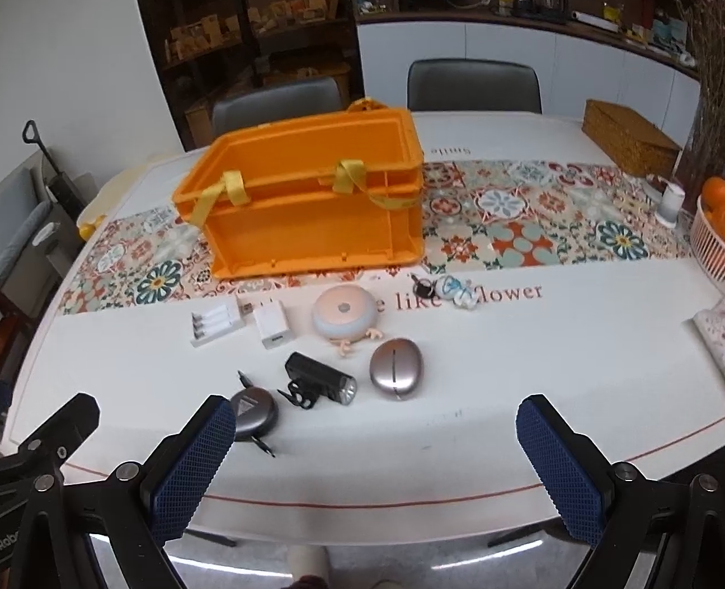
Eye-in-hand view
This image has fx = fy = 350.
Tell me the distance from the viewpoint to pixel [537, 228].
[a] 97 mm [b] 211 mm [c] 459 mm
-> c
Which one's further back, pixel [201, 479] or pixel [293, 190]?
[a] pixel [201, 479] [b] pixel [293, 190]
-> b
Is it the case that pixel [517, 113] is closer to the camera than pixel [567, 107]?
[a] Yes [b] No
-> a
